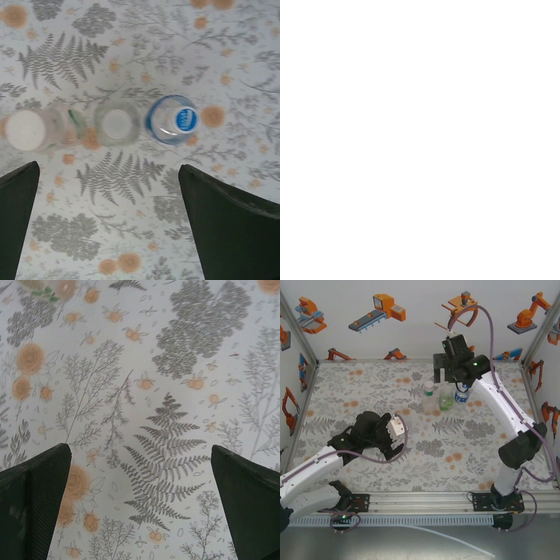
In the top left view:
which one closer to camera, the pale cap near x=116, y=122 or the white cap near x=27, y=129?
It's the white cap.

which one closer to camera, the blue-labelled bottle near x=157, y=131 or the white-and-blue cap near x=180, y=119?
It's the white-and-blue cap.

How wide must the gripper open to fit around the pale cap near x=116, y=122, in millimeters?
Looks like 32 mm.

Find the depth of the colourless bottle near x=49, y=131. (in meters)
The depth is 0.215 m.

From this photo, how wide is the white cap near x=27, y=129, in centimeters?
Best guess: 3.7 cm.

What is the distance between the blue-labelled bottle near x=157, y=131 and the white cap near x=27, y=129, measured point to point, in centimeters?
approx 15.6 cm

